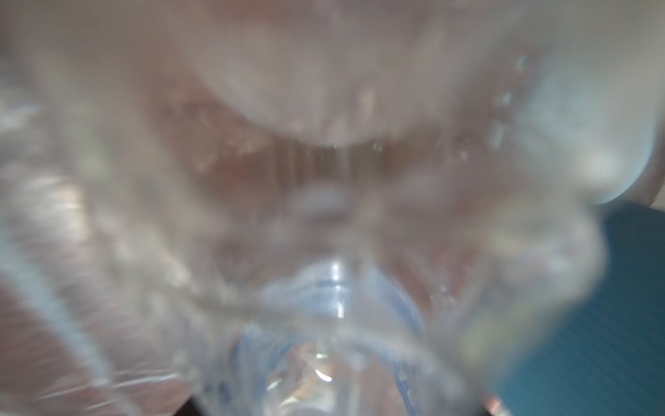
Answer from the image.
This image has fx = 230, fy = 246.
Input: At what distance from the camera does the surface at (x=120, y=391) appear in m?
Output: 0.091 meters
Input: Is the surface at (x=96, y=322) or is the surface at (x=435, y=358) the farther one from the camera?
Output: The surface at (x=435, y=358)
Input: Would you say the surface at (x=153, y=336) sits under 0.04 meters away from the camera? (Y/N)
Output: N
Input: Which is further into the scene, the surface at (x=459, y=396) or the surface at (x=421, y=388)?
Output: The surface at (x=459, y=396)
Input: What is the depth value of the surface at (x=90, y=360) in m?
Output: 0.079 meters
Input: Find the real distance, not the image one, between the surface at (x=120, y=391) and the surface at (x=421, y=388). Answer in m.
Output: 0.112 meters
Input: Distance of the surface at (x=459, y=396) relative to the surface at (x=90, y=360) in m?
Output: 0.200 meters
